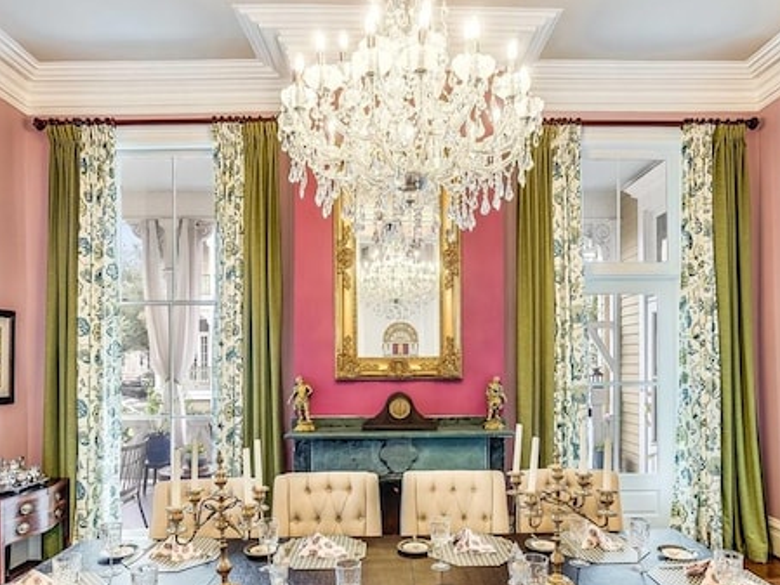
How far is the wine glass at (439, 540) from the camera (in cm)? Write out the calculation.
Edges: (441, 515), (441, 571)
Physical size ≈ 20.5 cm
Size in the image = 571 - 515 = 56 px
Focal length ≈ 580 px
Distance = focal length · physical size / size in the image = 580 · 20.5 / 56 = 212.3 cm
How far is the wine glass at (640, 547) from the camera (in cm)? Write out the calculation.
Edges: (640, 517), (640, 572)
Physical size ≈ 20.0 cm
Size in the image = 572 - 517 = 55 px
Distance = focal length · physical size / size in the image = 580 · 20.0 / 55 = 210.9 cm
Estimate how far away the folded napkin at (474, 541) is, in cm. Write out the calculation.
Edges: (453, 543), (494, 546)
Physical size ≈ 16.0 cm
Size in the image = √((494 - 453)² + (546 - 543)²) = 41 px
Distance = focal length · physical size / size in the image = 580 · 16.0 / 41 = 226.3 cm
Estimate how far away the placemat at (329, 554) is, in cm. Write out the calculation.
Edges: (280, 548), (367, 550)
Physical size ≈ 33.4 cm
Size in the image = √((367 - 280)² + (550 - 548)²) = 87 px
Distance = focal length · physical size / size in the image = 580 · 33.4 / 87 = 222.7 cm
